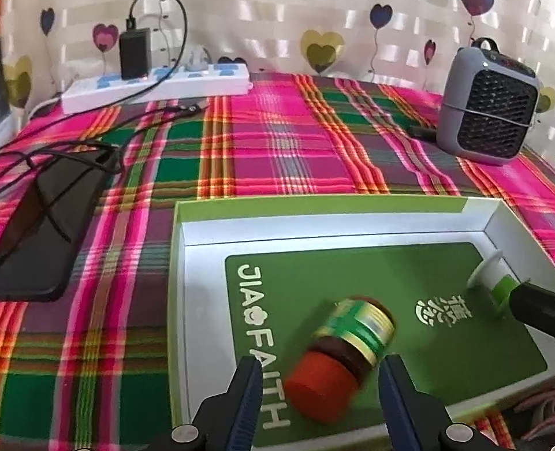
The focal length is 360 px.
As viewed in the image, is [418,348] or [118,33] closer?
[418,348]

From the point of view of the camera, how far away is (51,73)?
44.2 cm

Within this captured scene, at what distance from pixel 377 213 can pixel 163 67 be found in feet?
1.43

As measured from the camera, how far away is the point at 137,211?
24.6cm

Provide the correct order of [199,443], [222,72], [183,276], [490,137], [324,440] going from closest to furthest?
1. [199,443]
2. [324,440]
3. [183,276]
4. [490,137]
5. [222,72]

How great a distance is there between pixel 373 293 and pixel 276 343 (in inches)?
2.65

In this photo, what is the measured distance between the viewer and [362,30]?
0.49 meters

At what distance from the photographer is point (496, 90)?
0.30 metres

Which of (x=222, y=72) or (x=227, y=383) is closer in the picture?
(x=227, y=383)

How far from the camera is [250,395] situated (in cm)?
9.3

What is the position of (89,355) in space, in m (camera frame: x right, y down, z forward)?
(-0.100, 0.063, 0.159)

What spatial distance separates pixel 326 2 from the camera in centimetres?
45.9

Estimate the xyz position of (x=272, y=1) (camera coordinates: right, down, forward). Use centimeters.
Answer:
(-1.6, -33.2, 45.2)

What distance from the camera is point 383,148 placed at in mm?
355

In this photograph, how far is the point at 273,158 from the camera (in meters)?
0.31

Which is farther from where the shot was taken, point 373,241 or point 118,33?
point 118,33

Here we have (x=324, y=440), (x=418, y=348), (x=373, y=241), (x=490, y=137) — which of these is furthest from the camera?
(x=490, y=137)

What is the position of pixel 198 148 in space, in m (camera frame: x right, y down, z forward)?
(-0.073, -0.072, 0.319)

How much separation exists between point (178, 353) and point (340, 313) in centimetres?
7.4

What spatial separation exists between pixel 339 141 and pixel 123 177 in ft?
0.68

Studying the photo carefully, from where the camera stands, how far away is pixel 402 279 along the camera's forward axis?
210mm

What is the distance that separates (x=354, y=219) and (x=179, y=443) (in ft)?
0.60

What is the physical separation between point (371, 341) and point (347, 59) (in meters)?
0.51
